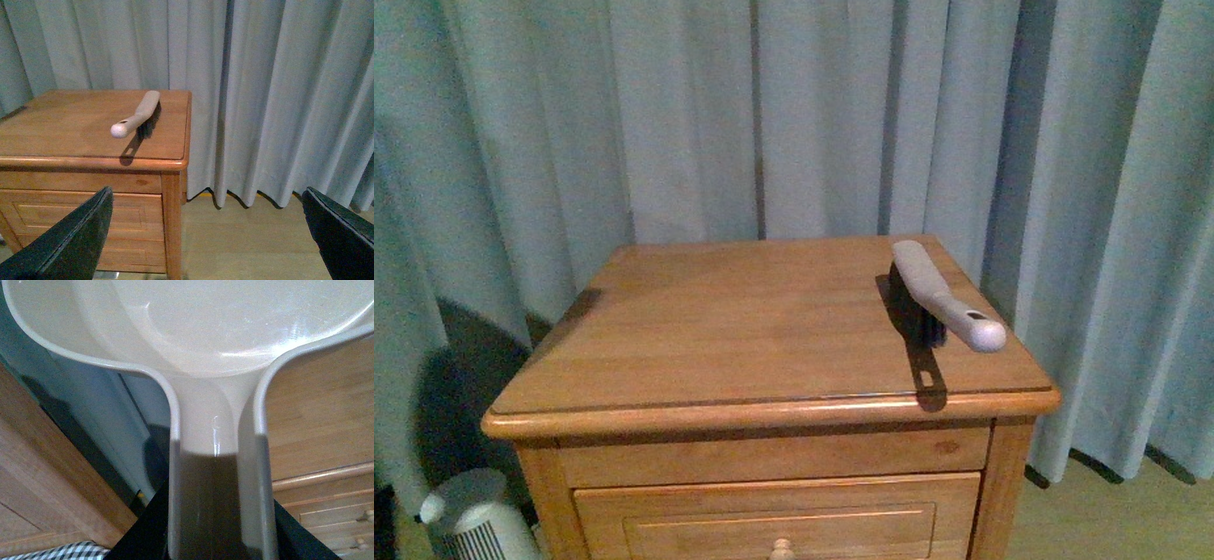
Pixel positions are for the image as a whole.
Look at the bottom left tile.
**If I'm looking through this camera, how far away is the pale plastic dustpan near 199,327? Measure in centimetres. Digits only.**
15.6

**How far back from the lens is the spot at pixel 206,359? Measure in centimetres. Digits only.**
15.1

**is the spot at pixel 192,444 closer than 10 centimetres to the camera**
yes

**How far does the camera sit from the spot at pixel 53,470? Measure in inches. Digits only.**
12.7

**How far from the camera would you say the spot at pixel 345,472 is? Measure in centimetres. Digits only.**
38.5

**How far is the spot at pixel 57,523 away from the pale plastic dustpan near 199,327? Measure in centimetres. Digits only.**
44.5

